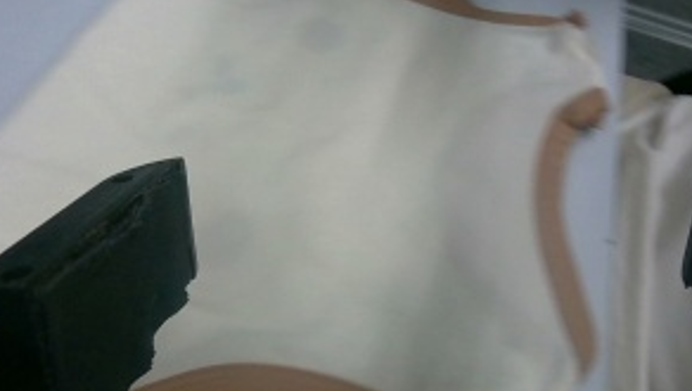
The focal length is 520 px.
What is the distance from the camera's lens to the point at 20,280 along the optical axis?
0.198ft

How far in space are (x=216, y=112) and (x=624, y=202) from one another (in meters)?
0.191

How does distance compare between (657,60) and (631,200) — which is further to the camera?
(657,60)

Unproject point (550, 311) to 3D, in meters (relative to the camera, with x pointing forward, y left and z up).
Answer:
(0.183, -0.075, -0.042)

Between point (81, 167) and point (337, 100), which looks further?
point (337, 100)

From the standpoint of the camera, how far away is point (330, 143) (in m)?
0.216

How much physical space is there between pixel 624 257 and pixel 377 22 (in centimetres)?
16.0

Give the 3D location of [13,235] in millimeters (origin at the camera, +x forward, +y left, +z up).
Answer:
(192, 116, -14)

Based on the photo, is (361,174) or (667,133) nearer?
(361,174)

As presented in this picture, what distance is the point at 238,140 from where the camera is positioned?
21.4 centimetres

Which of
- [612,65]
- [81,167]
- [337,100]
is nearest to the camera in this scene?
[81,167]

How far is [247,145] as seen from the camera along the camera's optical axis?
0.214m

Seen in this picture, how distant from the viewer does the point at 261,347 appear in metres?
0.175

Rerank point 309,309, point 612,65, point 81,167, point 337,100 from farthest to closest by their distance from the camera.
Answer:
point 612,65
point 337,100
point 81,167
point 309,309

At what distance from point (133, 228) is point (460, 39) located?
0.695ft

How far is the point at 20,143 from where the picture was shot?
21.1 centimetres

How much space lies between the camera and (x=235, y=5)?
25.5 centimetres

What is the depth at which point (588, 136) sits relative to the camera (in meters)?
0.225

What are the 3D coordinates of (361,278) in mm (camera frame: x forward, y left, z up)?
(187, -6, -30)

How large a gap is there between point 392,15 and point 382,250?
129 millimetres

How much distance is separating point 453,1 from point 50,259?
0.247 m

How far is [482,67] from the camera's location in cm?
24.1

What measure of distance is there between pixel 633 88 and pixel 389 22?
0.183 metres
